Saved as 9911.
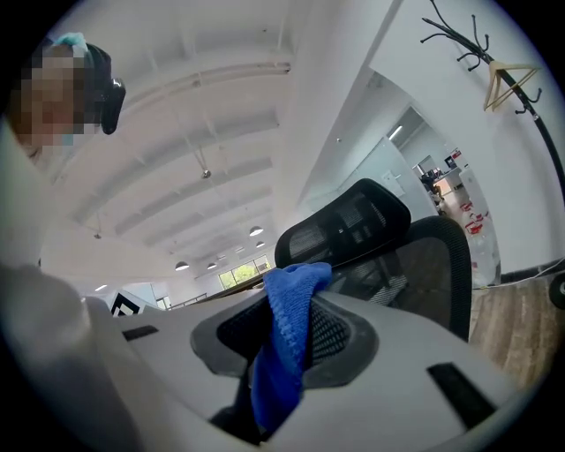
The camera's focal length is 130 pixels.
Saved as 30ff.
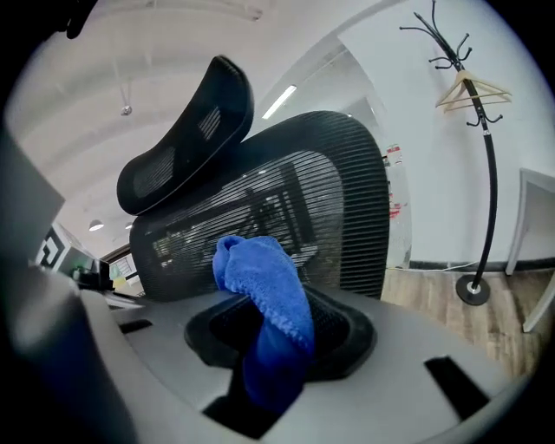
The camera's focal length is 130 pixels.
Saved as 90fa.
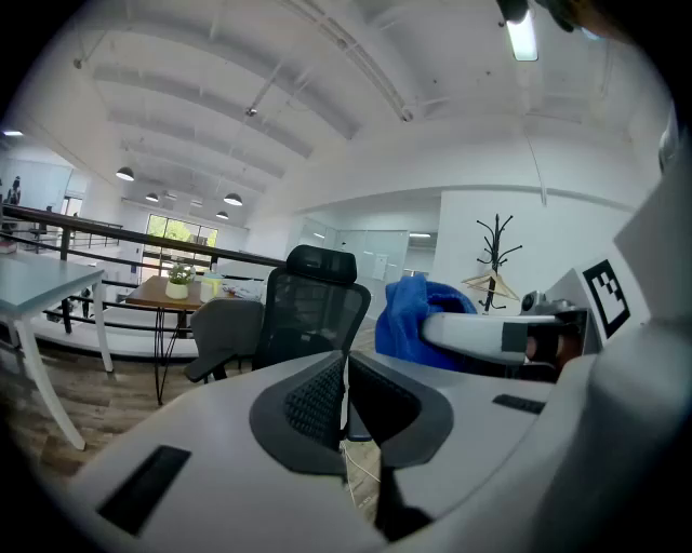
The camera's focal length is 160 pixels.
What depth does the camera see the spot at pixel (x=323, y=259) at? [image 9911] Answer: Close to 0.34 metres.
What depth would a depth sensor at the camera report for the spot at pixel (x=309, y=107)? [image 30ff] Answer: The depth is 2.52 metres.
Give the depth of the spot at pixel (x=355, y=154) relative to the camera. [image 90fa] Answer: It's 2.48 metres away.
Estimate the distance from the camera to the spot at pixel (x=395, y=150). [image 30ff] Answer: Depth: 1.43 metres.
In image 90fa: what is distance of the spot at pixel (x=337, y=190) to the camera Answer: About 2.64 metres from the camera.
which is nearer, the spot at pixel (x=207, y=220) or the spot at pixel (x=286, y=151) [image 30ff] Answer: The spot at pixel (x=286, y=151) is closer.
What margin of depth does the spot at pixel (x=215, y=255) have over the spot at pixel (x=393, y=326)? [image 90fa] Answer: About 1.05 metres.
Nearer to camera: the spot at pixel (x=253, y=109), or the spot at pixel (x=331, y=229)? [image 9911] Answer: Closer: the spot at pixel (x=331, y=229)
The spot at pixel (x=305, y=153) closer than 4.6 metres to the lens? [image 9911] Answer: yep
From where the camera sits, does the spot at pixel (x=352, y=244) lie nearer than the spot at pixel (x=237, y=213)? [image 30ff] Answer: yep
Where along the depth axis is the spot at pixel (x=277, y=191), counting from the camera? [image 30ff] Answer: I'd estimate 0.15 metres.
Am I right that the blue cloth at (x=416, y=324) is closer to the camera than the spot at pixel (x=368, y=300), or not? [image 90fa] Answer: yep
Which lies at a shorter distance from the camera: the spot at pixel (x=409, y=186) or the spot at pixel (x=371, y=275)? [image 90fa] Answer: The nearer one is the spot at pixel (x=409, y=186).
